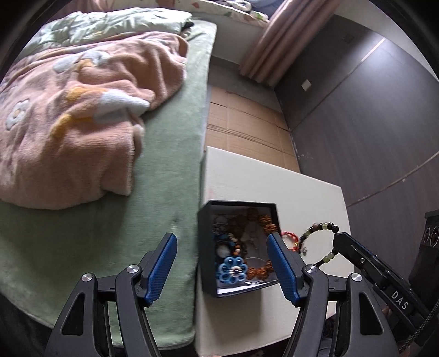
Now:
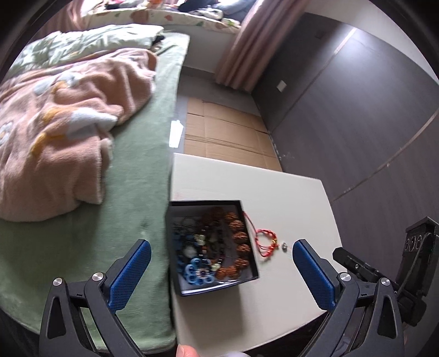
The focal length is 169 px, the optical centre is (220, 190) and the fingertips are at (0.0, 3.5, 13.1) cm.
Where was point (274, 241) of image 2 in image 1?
[297, 244]
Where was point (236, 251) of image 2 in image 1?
[267, 254]
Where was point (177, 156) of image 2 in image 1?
[211, 150]
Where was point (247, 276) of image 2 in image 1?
[273, 278]
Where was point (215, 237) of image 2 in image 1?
[246, 238]
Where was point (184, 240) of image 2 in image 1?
[217, 240]
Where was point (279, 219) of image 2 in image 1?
[302, 222]
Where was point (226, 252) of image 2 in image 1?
[254, 253]
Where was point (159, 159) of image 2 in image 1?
[192, 151]
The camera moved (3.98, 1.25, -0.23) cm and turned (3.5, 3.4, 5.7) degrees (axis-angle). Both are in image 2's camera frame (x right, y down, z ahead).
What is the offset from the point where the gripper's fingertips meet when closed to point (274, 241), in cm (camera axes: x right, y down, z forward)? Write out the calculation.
Same point in image 1: (297, 244)
Lens distortion: too large to triangulate
Depth by eye ≈ 30.1 cm
Right of the camera ≈ 10.3 cm
Down from the camera ≈ 9.7 cm
Offset = (right, down, depth) - fingertips = (10.3, 9.7, 30.1) - (0.0, 3.5, 13.1) = (10.3, 6.2, 17.0) cm
If I closed now, would that point be between the fingertips? no
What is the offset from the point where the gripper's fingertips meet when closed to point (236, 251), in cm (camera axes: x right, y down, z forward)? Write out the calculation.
Same point in image 1: (267, 254)
Lens distortion: too large to triangulate
Depth by eye ≈ 21.3 cm
Right of the camera ≈ 2.1 cm
Down from the camera ≈ 8.1 cm
Offset = (right, down, depth) - fingertips = (2.1, 8.1, 21.3) - (0.0, 3.5, 13.1) = (2.1, 4.6, 8.2) cm
If I closed now, would that point be between the fingertips? no
